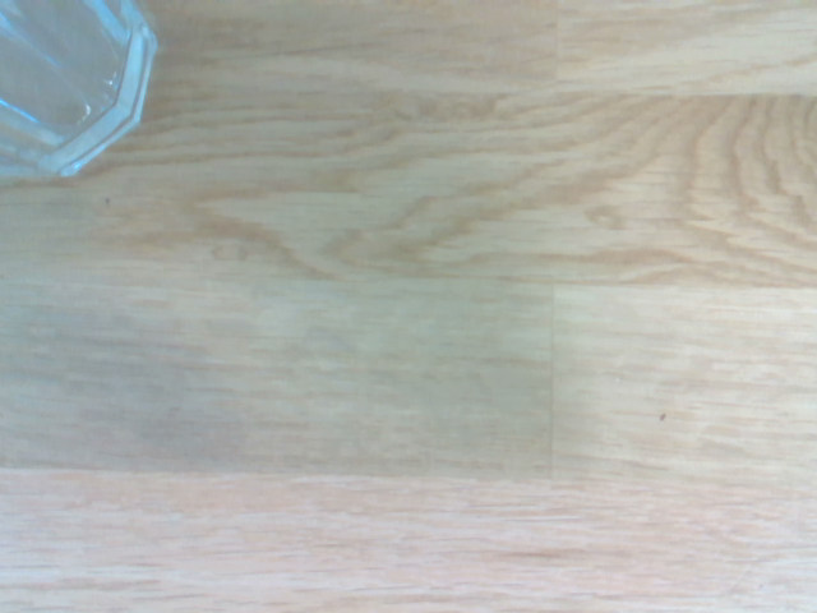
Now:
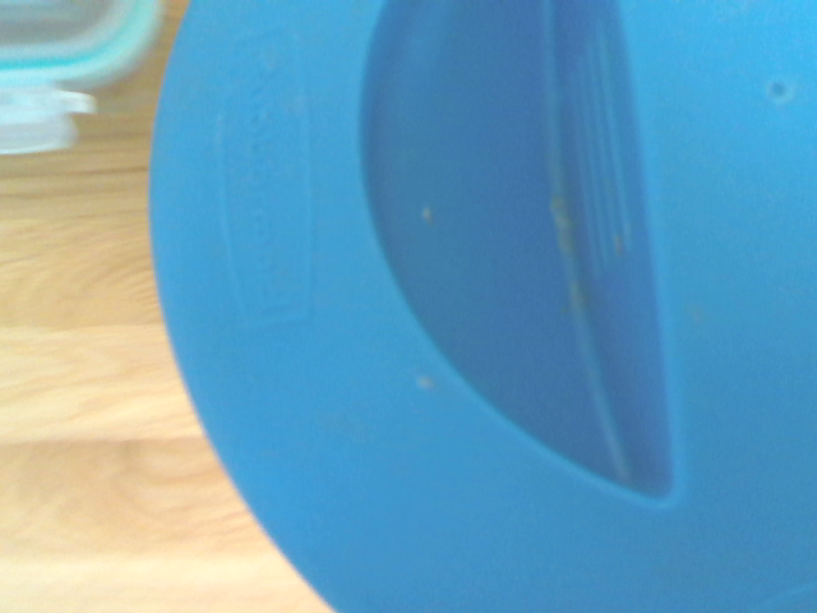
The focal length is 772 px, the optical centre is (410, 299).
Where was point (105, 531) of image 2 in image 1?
out of view
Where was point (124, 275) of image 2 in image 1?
out of view
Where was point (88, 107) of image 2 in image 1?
out of view
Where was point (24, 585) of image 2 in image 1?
[726, 338]
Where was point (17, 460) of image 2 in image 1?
[709, 144]
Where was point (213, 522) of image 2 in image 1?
out of view
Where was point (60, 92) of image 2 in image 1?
out of view
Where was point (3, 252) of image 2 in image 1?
out of view
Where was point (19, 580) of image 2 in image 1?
[718, 330]
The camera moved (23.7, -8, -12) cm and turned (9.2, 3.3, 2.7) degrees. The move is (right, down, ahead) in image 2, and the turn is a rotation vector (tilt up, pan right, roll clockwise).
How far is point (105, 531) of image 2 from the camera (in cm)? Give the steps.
Match in image 1: out of view, so can't triangulate
Depth by eye ≈ 33.6 cm
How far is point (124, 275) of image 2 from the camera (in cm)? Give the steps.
Match in image 1: out of view, so can't triangulate
Depth by eye ≈ 35.5 cm
